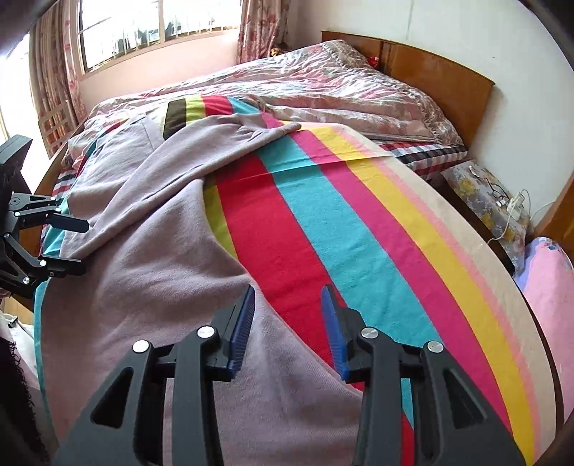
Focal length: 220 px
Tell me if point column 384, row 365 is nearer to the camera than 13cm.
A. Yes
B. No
A.
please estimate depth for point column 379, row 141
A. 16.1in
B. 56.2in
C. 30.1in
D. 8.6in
C.
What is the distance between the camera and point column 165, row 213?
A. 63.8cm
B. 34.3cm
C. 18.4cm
C.
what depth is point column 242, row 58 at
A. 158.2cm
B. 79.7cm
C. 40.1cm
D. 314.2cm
A.
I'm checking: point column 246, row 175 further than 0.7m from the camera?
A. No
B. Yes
A.
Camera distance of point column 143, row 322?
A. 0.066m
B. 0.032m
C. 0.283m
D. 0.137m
D.
